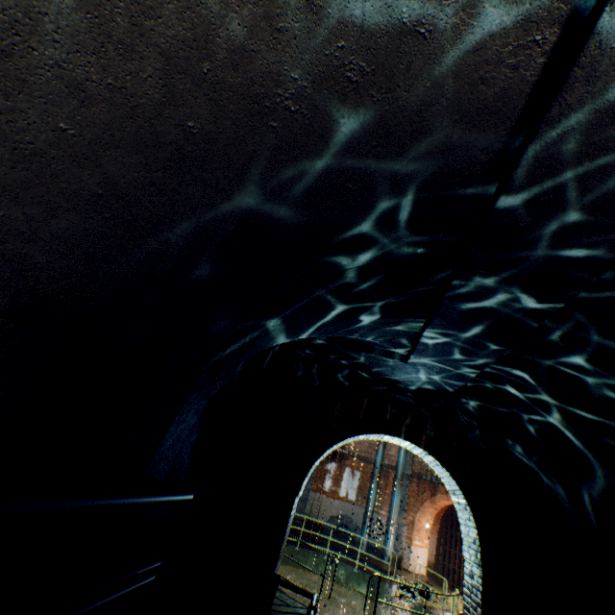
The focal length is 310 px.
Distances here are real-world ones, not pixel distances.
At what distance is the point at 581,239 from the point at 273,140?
73.4 inches

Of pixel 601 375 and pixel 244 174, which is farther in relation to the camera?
pixel 601 375

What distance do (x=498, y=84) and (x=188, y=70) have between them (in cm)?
132

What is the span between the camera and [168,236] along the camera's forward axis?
143cm

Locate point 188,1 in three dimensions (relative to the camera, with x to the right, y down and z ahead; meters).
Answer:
(-0.35, -0.91, 0.92)

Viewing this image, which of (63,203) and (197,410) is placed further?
(197,410)

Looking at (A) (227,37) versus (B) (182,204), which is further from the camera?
(B) (182,204)

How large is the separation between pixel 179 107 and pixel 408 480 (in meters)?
20.7

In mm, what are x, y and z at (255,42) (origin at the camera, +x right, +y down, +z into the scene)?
(-183, -923, 1072)

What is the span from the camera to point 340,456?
63.3ft

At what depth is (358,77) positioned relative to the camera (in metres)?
1.29

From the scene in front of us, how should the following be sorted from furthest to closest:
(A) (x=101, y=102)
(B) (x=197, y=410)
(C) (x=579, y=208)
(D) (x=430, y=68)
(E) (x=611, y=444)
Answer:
(E) (x=611, y=444) > (B) (x=197, y=410) > (C) (x=579, y=208) > (D) (x=430, y=68) > (A) (x=101, y=102)

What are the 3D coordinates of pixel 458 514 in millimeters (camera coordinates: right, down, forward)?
(2924, 4001, 5941)

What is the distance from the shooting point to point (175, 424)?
7.55ft

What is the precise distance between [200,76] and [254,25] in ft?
0.80

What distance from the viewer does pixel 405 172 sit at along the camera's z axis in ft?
5.72

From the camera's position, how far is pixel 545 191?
1.65 metres

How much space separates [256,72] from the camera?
3.75 ft

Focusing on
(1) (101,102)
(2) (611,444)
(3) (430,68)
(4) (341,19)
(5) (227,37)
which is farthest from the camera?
(2) (611,444)

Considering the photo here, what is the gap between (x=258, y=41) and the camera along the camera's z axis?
1073 millimetres

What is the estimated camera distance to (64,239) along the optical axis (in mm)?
1124

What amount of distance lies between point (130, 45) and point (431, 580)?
22966mm

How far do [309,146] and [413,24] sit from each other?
0.58 m
